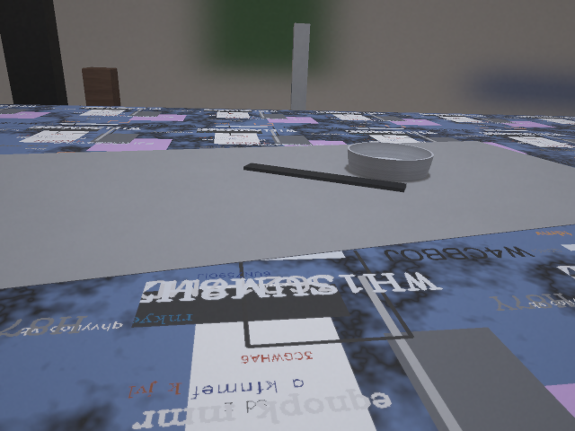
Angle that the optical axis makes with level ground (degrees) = 21 deg
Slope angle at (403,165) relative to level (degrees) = 84 deg
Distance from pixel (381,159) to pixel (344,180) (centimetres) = 4.1 cm
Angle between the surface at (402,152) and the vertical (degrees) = 8 deg
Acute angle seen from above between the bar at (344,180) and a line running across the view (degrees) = 21 deg
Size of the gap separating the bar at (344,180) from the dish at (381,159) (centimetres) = 1.1 cm
